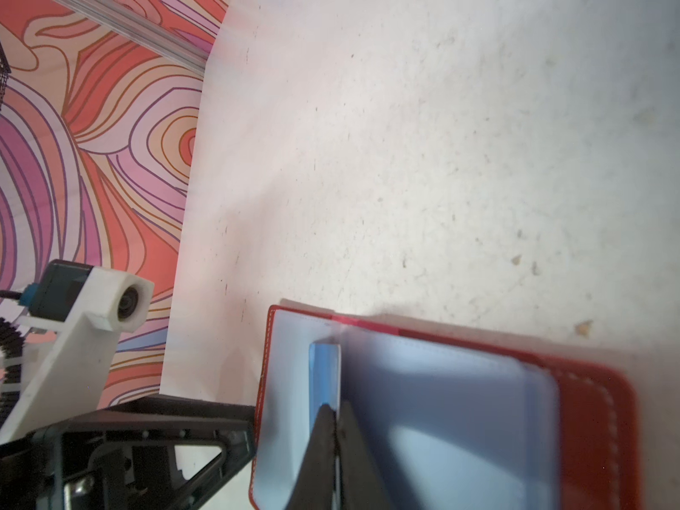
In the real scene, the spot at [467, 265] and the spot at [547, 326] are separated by 2.5 cm, point to point.
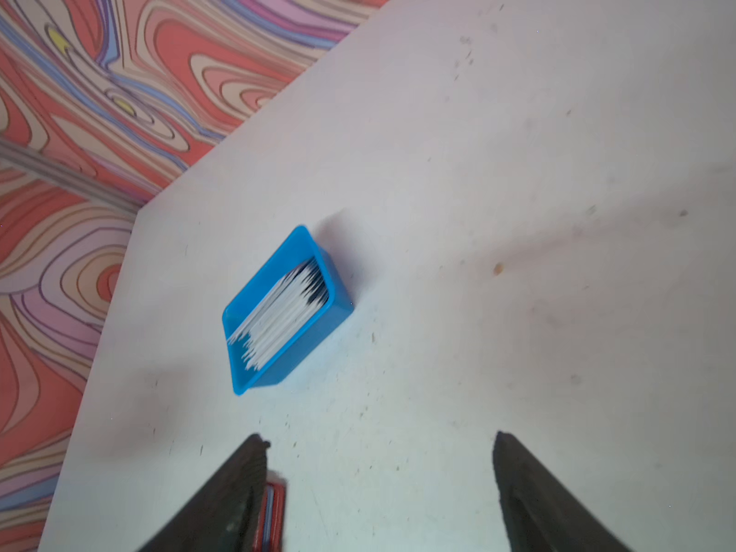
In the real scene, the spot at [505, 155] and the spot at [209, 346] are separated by 38.5 cm, point to point.
